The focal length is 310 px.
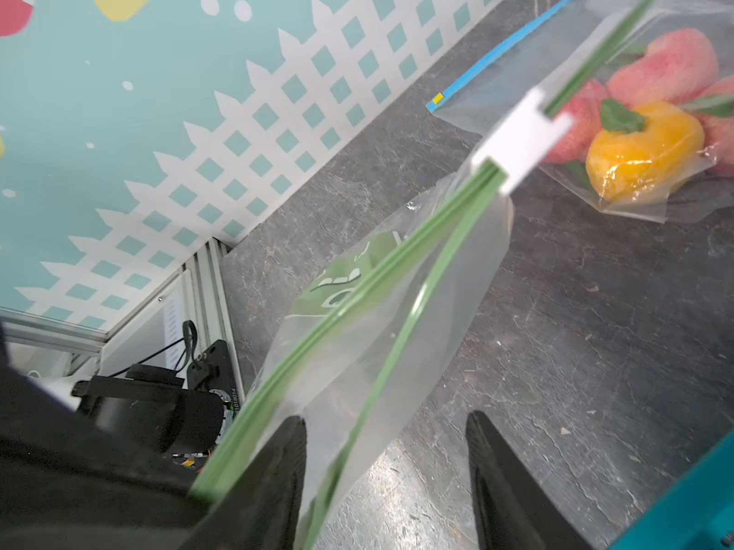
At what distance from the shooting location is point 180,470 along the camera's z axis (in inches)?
3.32

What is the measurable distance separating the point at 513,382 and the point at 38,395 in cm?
28.0

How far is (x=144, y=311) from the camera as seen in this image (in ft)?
1.941

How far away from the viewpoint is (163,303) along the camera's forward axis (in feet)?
1.878

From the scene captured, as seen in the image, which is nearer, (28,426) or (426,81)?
(28,426)

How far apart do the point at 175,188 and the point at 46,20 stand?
8.12 inches

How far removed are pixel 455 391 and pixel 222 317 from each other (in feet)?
1.188

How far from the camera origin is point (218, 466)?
0.085m

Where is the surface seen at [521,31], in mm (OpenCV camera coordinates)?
(212, -310, 400)

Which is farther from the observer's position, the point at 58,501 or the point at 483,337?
the point at 483,337

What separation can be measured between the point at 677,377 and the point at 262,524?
285 mm

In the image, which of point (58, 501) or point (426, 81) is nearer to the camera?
point (58, 501)

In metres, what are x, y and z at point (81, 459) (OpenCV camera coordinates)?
(-0.062, 0.038, 0.072)

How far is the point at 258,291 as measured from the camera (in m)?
0.468

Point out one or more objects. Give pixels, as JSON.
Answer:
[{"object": "white slider", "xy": [525, 139]}]

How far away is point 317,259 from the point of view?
1.423 ft

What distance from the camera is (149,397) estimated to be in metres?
0.299

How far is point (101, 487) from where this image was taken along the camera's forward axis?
0.073 metres
